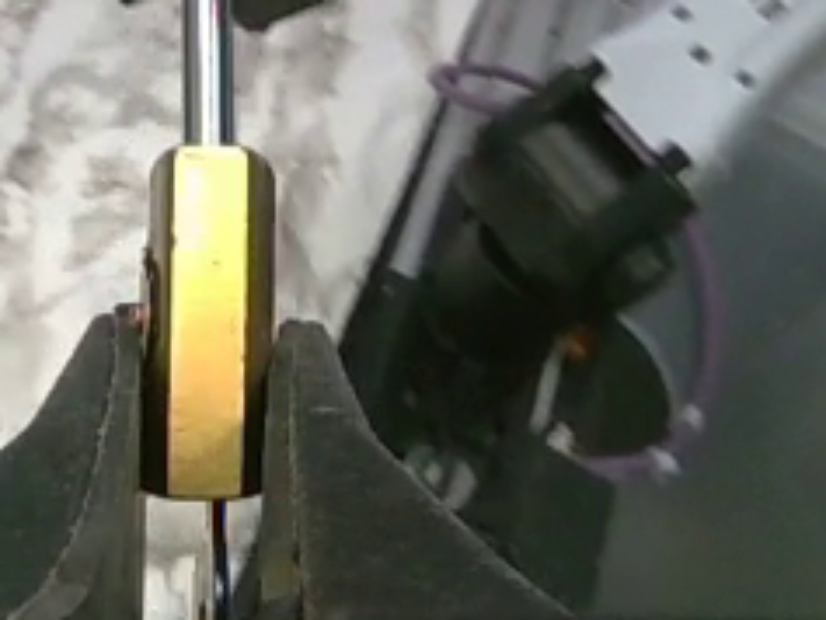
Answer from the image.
will need to grip the rectangular brass padlock at pixel x=210, y=238, how wide is it
Reply in plain English.
Answer:
0.4 inches
Please estimate the real-world length of the rectangular brass padlock at pixel x=210, y=238, taking its longest visible dimension. Reply in plain English.
Answer:
1.2 inches.
How far does the camera sit from the rectangular brass padlock at pixel x=210, y=238? Reply in plain English.
Answer:
Estimated at 4.8 inches.
